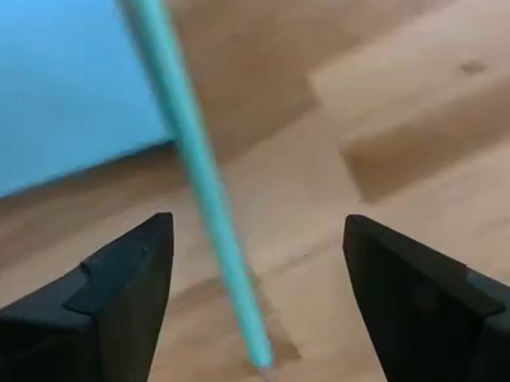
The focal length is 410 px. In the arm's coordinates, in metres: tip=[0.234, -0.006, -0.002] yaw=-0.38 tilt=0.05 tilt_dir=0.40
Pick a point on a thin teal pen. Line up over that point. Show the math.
Thin teal pen: at (188, 147)
Going straight down, the gripper lands at: (259, 205)
Error right in the picture ≈ -0.021 m
Error up in the picture ≈ 0.020 m
Picture right, in the arm's axes = (cos(yaw), sin(yaw)) = (cos(-0.38), sin(-0.38)) = (0.929, -0.371)
Picture up, in the arm's axes = (-sin(yaw), cos(yaw)) = (0.371, 0.929)
Move = error right · picture right + error up · picture up = -0.021 · (0.929, -0.371) + 0.020 · (0.371, 0.929) = (-0.012, 0.026) m
Target = tip + move = (0.234, -0.006) + (-0.012, 0.026) = (0.222, 0.020) m
Length of the move = √((-0.012)² + 0.026²) = 0.029 m
Lined up before the move (within 0.02 m)? 0.029 ≥ 0.02, so no
